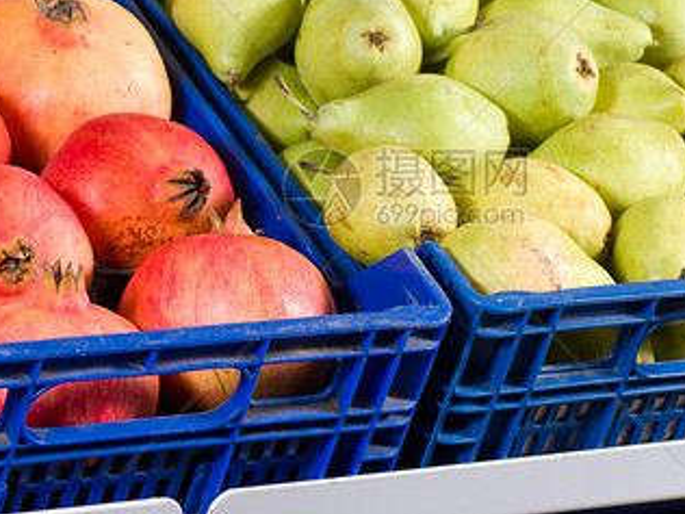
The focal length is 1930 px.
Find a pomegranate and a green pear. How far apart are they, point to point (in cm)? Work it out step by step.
Pomegranate: pixel (63, 66), depth ~ 89.4 cm
Green pear: pixel (417, 122), depth ~ 88.5 cm
Offset across the image ~ 16.6 cm
Depth offset = 89.4 - 88.5 = 0.9 cm
Total distance = sqrt(offset across the image**2 + depth offset**2) = sqrt(16.6**2 + 0.9**2) = 16.6 cm
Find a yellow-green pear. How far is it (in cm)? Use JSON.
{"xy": [579, 20], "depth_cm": 99.1}
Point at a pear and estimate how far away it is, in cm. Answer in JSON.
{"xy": [521, 257], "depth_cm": 81.5}
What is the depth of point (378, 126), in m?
0.89
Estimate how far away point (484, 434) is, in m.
0.81
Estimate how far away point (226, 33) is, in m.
0.94
